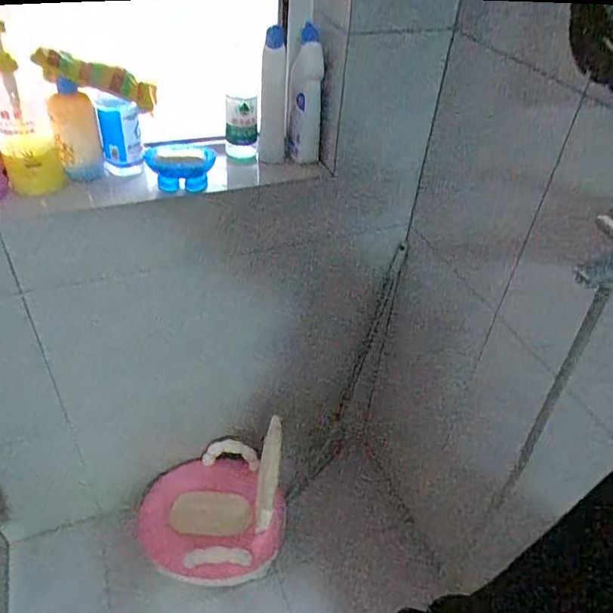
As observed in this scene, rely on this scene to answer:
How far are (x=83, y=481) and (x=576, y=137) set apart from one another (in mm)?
1312

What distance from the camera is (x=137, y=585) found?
1387 mm

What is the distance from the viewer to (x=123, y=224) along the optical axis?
1071 mm

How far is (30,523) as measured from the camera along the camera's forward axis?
4.342 ft

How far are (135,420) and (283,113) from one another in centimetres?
83.1

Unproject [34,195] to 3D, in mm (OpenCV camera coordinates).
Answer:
(-486, -197, 972)

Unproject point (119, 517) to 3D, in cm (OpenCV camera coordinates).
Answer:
(-49.1, 55.4, 143.0)

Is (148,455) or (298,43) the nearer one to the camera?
(298,43)

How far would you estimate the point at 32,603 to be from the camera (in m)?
1.284

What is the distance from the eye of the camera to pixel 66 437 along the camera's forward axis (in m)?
1.318

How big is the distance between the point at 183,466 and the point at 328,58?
3.549ft

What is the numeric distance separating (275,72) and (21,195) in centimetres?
54.8

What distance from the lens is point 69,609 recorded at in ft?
4.331

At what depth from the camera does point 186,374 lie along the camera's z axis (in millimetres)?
1363

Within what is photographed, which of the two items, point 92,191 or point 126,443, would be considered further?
point 126,443

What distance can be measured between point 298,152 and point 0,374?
0.801 metres

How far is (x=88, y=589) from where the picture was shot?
1.350m

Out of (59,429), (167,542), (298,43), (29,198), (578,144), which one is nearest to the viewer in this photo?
(578,144)

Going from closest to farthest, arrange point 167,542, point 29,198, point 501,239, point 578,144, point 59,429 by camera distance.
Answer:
point 578,144
point 501,239
point 29,198
point 59,429
point 167,542

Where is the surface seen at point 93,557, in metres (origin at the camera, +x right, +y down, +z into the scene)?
(-0.539, 0.636, 1.379)

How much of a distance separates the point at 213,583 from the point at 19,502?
1.669 ft

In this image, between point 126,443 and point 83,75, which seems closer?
point 83,75

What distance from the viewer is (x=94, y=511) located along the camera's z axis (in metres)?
1.406
